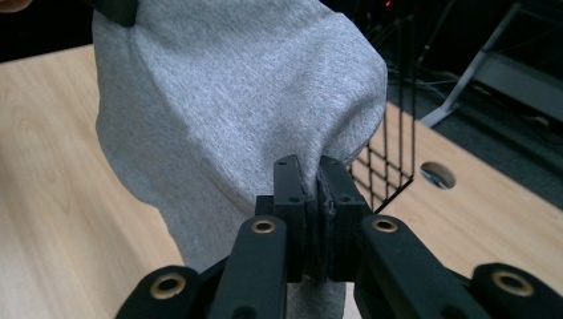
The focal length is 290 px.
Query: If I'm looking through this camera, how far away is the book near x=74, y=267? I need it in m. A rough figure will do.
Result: Not in frame
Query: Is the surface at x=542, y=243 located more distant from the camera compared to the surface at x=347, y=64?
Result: Yes
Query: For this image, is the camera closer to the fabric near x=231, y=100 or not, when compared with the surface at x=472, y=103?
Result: Yes
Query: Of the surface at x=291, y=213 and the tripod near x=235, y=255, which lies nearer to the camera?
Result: No tripod in this image
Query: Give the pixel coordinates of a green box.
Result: Not in the image
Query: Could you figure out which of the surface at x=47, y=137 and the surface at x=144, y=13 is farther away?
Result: The surface at x=47, y=137
